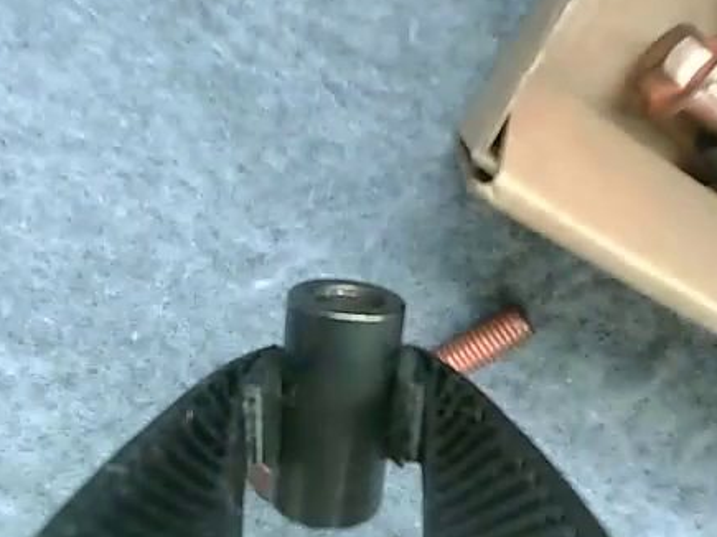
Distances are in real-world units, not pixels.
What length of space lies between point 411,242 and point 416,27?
0.048m

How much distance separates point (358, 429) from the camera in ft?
0.376

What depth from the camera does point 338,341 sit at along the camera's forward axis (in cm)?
11.0

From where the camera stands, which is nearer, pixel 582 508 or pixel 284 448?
pixel 582 508

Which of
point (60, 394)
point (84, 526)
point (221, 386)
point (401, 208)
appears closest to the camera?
point (84, 526)

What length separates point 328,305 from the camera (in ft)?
0.370

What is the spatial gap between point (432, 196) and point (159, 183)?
63mm

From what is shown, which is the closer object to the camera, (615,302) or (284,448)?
(284,448)

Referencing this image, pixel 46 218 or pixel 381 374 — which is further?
pixel 46 218

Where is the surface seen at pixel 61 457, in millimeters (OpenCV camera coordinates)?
(-75, 48, 195)

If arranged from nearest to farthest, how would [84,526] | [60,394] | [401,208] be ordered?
[84,526] → [401,208] → [60,394]

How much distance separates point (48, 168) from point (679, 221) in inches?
5.36

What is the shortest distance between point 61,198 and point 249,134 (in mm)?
47

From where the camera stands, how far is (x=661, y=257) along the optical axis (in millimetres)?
116

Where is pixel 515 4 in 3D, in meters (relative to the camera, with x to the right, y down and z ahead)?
(0.033, -0.056, 0.154)

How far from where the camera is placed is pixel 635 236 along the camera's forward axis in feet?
0.384

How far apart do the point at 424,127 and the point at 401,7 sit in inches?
1.03

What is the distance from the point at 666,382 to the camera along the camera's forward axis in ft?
0.580

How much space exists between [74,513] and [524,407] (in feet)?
0.392

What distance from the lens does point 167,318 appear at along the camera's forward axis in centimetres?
18.2

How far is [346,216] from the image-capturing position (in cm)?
17.1

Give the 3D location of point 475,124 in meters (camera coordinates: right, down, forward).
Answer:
(0.021, -0.026, 0.133)

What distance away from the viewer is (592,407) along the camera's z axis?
180 millimetres
